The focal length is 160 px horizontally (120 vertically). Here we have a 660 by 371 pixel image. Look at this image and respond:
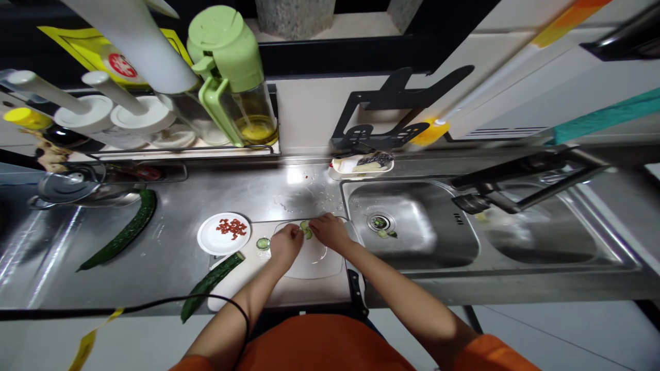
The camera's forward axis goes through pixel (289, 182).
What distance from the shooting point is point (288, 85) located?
0.890 feet

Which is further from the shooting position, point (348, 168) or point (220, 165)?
point (220, 165)

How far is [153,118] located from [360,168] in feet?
1.593

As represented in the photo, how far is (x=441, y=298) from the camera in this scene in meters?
0.416

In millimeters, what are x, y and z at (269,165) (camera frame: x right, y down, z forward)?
(-70, -76, 565)

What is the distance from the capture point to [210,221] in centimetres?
48.1

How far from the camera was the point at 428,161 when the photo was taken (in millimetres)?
569

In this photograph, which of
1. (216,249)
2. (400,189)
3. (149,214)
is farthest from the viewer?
(400,189)

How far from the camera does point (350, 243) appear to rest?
359 millimetres

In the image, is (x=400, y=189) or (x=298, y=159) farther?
(x=400, y=189)

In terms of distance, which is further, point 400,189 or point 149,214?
point 400,189

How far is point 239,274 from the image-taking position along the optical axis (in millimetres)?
457

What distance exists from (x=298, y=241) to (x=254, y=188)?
25.7 centimetres

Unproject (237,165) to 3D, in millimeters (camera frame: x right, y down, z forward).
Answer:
(-188, -77, 580)

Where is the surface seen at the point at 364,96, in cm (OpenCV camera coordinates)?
(13.7, -20.9, 30.0)

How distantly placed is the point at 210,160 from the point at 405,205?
0.805 meters

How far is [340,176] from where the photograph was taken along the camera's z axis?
53.1cm

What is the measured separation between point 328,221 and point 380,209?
0.411 meters

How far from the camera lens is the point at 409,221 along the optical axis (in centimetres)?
66.2

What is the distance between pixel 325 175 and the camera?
562 mm

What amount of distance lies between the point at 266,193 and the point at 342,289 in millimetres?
395

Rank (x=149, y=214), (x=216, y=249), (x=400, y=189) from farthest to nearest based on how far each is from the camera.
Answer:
(x=400, y=189) > (x=149, y=214) > (x=216, y=249)

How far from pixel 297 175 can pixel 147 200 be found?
490mm
